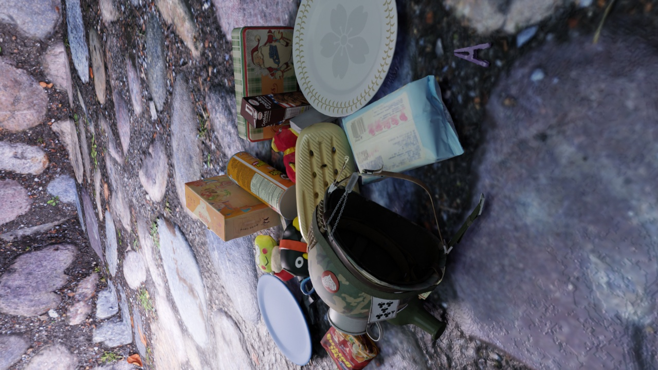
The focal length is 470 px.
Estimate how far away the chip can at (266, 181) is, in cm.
99.1
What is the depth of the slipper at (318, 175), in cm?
80.0
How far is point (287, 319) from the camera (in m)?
1.085
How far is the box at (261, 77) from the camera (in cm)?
87.1
